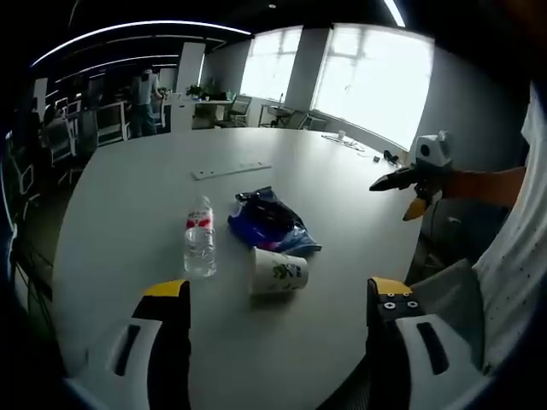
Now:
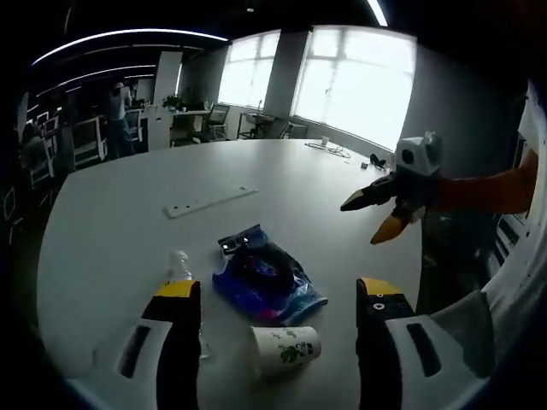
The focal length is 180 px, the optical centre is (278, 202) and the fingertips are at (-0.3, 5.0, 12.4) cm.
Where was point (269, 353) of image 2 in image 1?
[264, 266]
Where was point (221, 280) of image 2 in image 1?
[235, 221]
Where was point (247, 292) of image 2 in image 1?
[254, 231]
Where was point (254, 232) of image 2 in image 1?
[265, 192]
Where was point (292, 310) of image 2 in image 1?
[289, 247]
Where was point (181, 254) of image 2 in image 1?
[205, 198]
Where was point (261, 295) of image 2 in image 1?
[265, 234]
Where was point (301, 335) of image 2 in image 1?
[292, 259]
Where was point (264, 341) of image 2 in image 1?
[261, 256]
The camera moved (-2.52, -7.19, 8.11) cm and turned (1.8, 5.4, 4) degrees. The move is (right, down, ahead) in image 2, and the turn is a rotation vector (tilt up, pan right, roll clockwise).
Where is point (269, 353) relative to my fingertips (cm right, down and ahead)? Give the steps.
In image 1: (264, 266)
Lens distortion: too large to triangulate
Depth ≈ 14.6 cm
Right of the camera ≈ -1.0 cm
Down from the camera ≈ 16.5 cm
Offset = (right, down, depth) - fingertips = (-1.0, 16.5, 14.6) - (-0.3, 5.0, 12.4) = (-0.7, 11.5, 2.2) cm
Is that point where the fingertips would close? no
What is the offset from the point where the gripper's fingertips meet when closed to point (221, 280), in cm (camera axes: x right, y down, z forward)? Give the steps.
In image 1: (235, 221)
Lens distortion: too large to triangulate
Depth ≈ 25.8 cm
Right of the camera ≈ -9.1 cm
Down from the camera ≈ 12.4 cm
Offset = (right, down, depth) - fingertips = (-9.1, 12.4, 25.8) - (-0.3, 5.0, 12.4) = (-8.8, 7.4, 13.4) cm
Is that point where the fingertips would close? no
